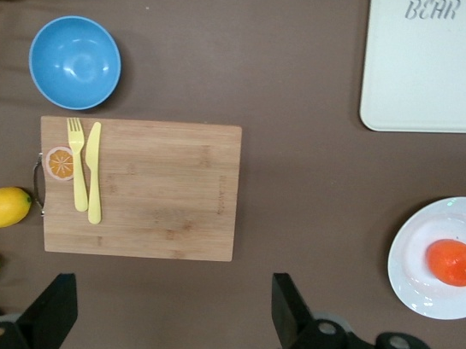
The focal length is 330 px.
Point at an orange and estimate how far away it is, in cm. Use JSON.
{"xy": [448, 261], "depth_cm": 54.1}
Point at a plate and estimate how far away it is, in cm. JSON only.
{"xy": [410, 276], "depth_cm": 59.0}
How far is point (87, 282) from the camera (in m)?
0.597
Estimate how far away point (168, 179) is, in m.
0.555
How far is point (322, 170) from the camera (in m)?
0.564
